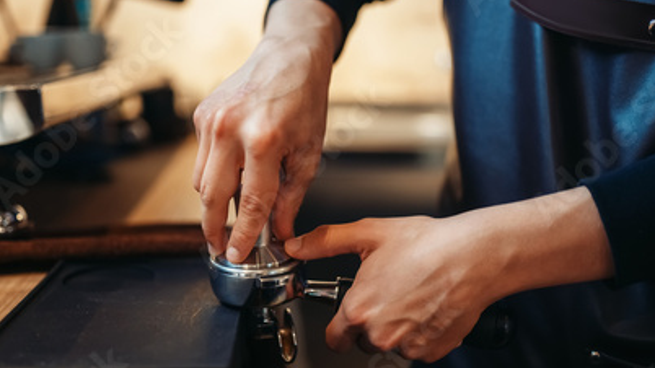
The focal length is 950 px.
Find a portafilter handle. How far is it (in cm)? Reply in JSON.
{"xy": [478, 337], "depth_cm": 60.5}
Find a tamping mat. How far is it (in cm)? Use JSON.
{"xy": [116, 329], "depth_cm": 57.5}
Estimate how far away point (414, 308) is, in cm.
59.6
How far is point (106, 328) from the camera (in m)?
0.577
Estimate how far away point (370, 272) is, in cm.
60.1
